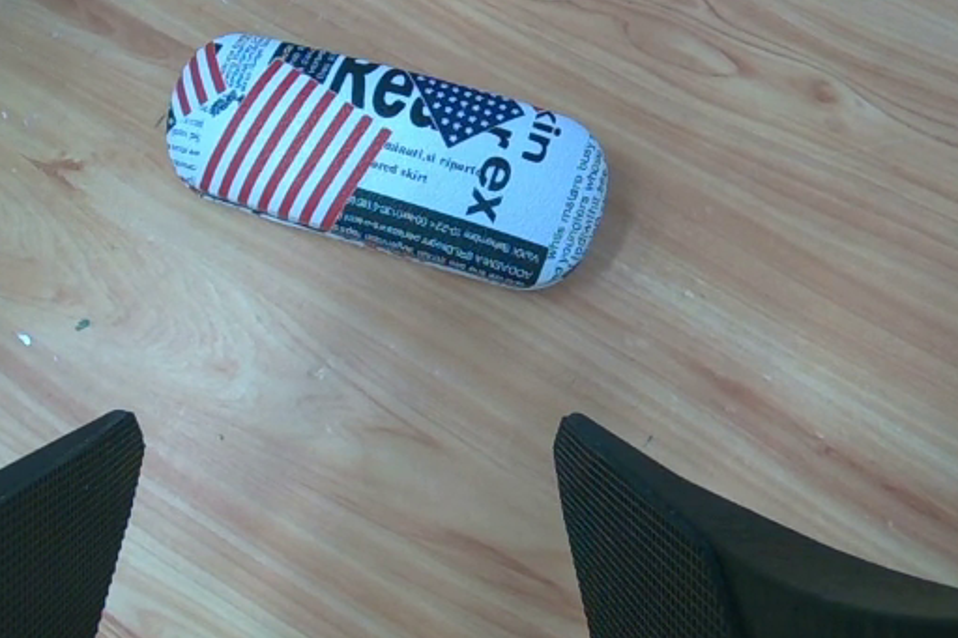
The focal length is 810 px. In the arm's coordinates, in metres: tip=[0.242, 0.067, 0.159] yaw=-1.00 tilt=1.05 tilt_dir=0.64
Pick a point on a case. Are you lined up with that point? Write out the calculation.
Case: at (395, 159)
Spot straight below the gripper: (410, 450)
Offset right in the picture ≈ -0.001 m
Offset up in the picture ≈ 0.095 m
Picture right, in the arm's axes = (cos(yaw), sin(yaw)) = (cos(-1.00), sin(-1.00)) = (0.540, -0.841)
Picture up, in the arm's axes = (-sin(yaw), cos(yaw)) = (0.841, 0.540)
Move = offset right * picture right + offset up * picture up = -0.001 * (0.540, -0.841) + 0.095 * (0.841, 0.540) = (0.079, 0.052) m
Target = tip + move = (0.242, 0.067) + (0.079, 0.052) = (0.321, 0.119) m
Length of the move = sqrt(0.079^2 + 0.052^2) = 0.095 m
Lined up (within 0.02 m)? 0.095 >= 0.02, so no
